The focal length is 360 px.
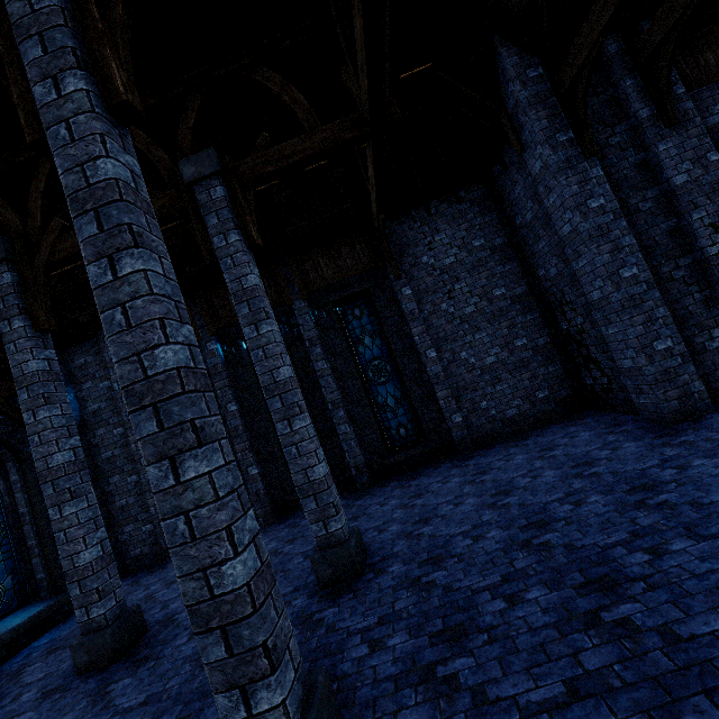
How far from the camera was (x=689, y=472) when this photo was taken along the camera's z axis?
483 centimetres

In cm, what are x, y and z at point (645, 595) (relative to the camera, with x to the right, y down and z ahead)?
(249, 206, 313)

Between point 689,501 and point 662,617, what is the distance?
200cm

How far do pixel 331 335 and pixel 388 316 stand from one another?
177cm

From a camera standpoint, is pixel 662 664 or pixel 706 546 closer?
pixel 662 664

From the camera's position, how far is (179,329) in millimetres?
2902

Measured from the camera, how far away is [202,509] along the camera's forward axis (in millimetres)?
2564

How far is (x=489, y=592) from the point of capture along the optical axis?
3930mm

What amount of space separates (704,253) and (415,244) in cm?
634

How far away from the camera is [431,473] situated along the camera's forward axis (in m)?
9.28

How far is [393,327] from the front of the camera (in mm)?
10648

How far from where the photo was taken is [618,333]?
23.2ft

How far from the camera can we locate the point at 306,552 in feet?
23.3

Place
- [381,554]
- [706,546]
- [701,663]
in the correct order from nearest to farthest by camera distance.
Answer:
[701,663]
[706,546]
[381,554]

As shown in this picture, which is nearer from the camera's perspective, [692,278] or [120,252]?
[120,252]

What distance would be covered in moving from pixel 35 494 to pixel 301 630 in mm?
8216

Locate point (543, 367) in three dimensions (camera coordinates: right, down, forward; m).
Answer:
(5.12, 0.23, 10.02)

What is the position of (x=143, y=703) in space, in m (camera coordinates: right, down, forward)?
(-2.55, 4.07, 4.25)

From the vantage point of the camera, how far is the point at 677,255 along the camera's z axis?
23.2 feet

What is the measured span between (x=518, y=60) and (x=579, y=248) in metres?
4.05

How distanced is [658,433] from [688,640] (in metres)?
4.96

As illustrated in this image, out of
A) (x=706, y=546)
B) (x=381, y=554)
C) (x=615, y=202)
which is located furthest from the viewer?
(x=615, y=202)
